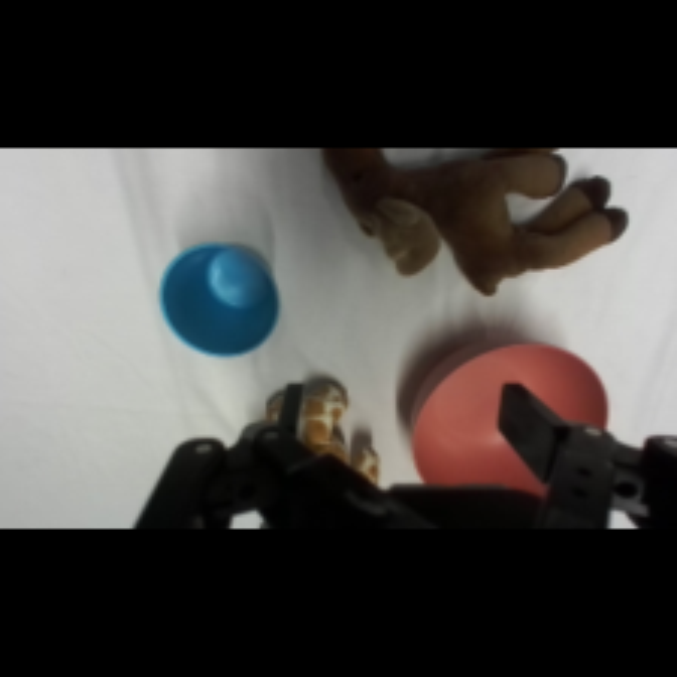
What's the z-distance of the spot at 324,210 from the camera? (in millimeters) Roughly is fine. -> Approx. 304 mm
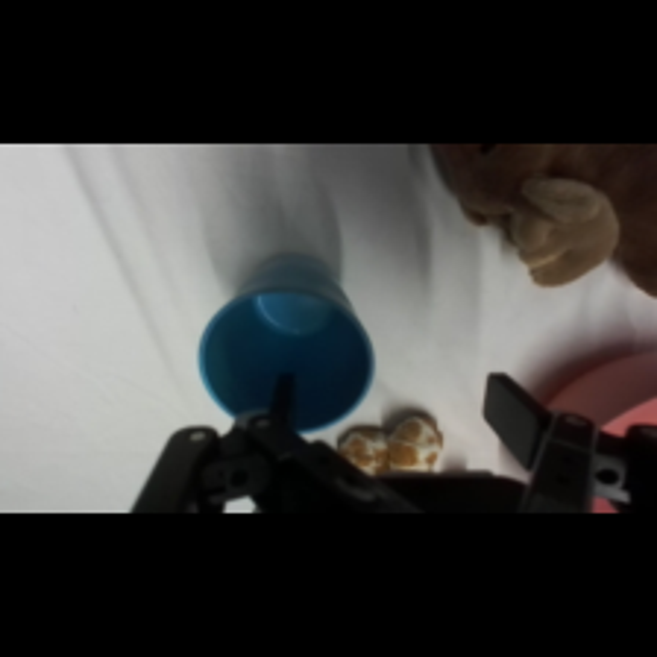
What's the z-distance of the spot at 101,473 from the camera? (in millimeters) Roughly is fine. -> Approx. 305 mm
